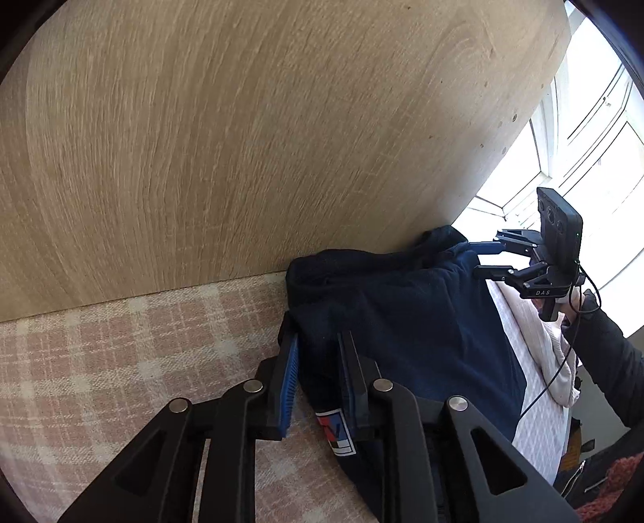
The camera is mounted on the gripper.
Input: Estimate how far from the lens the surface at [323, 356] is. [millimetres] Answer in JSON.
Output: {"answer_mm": 118}
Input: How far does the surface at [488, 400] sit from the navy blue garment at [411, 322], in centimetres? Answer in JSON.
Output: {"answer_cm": 12.9}
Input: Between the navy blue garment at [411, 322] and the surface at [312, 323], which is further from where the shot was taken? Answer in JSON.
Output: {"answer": "navy blue garment at [411, 322]"}
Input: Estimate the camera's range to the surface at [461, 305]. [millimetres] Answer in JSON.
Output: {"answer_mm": 206}
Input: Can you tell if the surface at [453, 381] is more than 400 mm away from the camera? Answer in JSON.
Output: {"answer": false}
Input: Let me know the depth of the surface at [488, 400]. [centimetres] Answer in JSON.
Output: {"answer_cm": 17.1}
